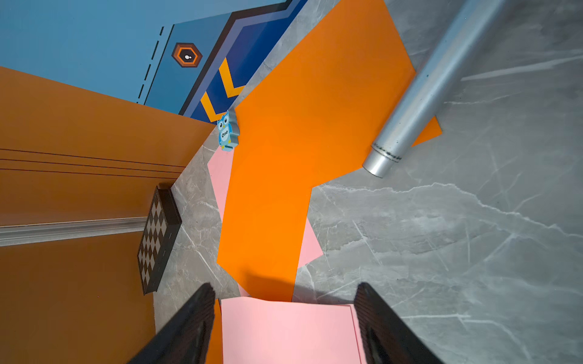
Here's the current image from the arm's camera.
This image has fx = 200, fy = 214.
Am I, at my fingertips, closer than 85 centimeters to the blue owl block? (yes/no)
Answer:
yes
Along the gripper's pointing direction, how far is the fingertip plane from the silver metal tube at 478,14?
Answer:
12.9 centimeters
If the gripper moves 12 centimeters in the direction it points, is it still short of the orange sheet at 312,116, or not? (yes/no)
Answer:
yes
whats the distance to the pink sheet at 282,332 from the gripper fingers
Answer:
26.8 centimeters
distance left right from fingers to the orange sheet at 312,116?
Answer:
right 3.7 centimeters
Side of the silver metal tube at 478,14 with respect to the end effector: left or right?
Answer:
right
